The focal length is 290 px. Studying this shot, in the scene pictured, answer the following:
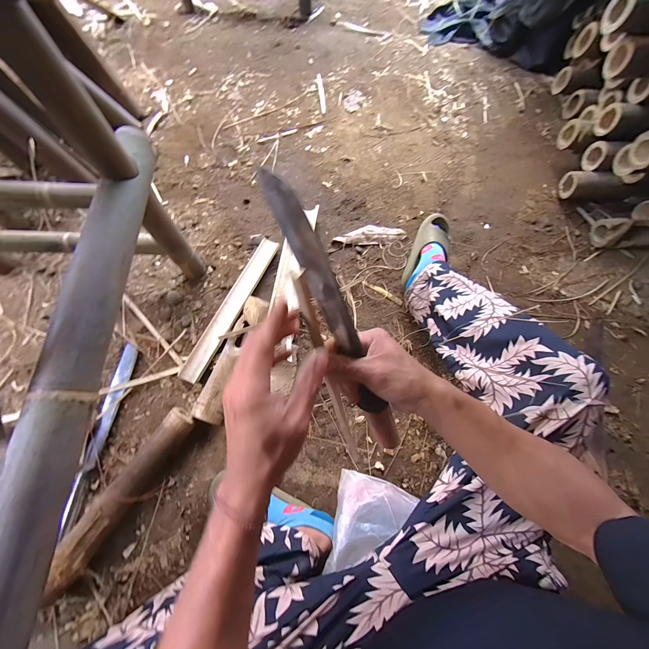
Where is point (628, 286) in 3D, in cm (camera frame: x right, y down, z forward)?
(88.6, -11.2, 83.5)

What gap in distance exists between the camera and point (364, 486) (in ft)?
1.777

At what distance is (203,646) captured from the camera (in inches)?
7.92

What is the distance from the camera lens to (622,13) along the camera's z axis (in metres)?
0.609

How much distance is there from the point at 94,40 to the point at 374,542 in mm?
1891

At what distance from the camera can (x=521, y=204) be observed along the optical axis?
920 millimetres

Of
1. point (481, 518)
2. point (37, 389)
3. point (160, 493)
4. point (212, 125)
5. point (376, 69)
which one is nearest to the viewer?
point (37, 389)

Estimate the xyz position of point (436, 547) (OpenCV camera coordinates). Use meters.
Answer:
(0.151, 0.301, 0.386)

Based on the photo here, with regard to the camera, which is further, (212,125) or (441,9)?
(441,9)

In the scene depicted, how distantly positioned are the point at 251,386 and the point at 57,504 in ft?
1.105

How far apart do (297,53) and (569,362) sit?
4.678 feet

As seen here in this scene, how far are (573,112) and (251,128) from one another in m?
1.063

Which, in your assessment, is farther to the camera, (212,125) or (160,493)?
(212,125)

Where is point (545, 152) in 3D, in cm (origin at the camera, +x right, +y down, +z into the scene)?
(75.0, -58.5, 97.3)

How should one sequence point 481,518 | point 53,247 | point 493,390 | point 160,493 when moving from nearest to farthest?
point 481,518, point 493,390, point 160,493, point 53,247

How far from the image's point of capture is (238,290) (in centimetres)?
77.8

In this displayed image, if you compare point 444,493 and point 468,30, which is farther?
point 468,30

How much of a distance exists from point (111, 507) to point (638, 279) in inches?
57.68

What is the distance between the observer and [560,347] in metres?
0.457

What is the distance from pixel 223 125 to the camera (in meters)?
1.004

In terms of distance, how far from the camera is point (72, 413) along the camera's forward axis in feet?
1.197

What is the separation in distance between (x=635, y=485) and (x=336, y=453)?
69.3 cm

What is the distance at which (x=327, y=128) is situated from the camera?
1012 millimetres
